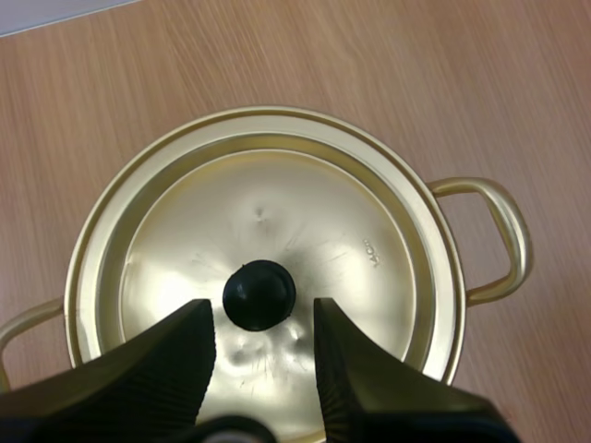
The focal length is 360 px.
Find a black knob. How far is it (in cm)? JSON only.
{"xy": [259, 293], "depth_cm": 12.9}
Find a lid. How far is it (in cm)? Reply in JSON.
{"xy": [288, 188], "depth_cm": 16.2}
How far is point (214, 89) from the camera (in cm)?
23.7
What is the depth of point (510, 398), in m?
0.213
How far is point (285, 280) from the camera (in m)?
0.136
